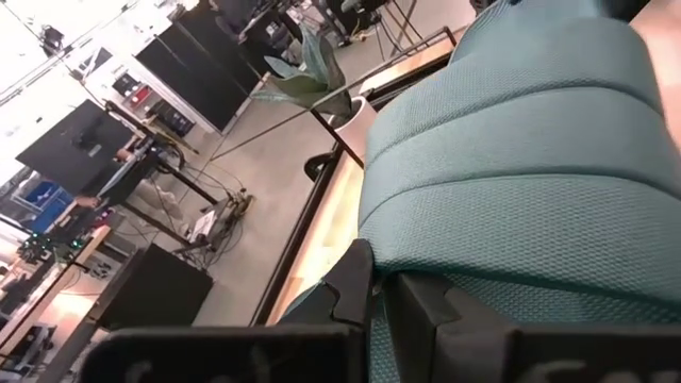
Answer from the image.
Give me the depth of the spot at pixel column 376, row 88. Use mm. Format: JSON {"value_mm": 798}
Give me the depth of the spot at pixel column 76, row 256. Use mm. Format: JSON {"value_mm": 2424}
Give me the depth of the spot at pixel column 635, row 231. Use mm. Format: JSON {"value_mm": 73}
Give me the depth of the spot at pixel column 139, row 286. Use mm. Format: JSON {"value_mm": 2350}
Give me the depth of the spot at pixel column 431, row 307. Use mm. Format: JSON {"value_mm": 64}
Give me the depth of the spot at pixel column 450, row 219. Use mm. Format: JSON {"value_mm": 87}
